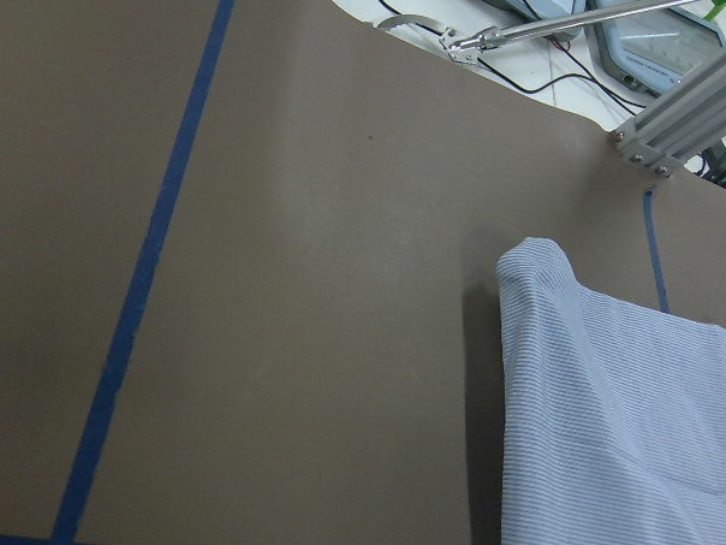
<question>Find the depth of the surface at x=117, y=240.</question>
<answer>29.7 cm.</answer>
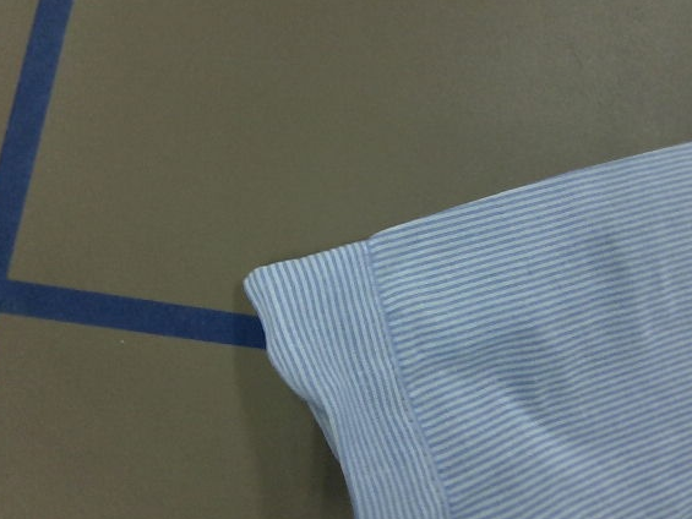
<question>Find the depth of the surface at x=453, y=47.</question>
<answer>20.7 cm.</answer>
